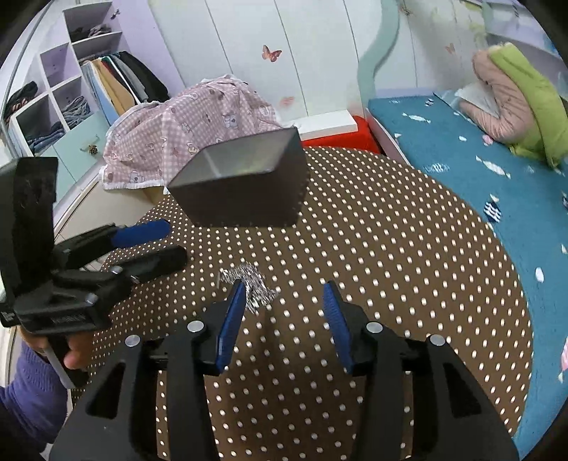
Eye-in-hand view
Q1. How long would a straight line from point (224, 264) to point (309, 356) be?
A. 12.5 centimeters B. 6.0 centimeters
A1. A

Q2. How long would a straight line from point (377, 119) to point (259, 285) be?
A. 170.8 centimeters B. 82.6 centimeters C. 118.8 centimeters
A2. C

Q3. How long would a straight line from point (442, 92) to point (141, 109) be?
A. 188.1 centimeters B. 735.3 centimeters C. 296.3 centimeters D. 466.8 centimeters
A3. A

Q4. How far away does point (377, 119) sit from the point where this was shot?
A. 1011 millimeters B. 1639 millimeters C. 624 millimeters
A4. A

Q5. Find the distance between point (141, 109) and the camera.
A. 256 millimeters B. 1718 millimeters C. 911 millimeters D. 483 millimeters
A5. C

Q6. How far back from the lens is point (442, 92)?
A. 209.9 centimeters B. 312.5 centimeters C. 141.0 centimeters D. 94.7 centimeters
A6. D

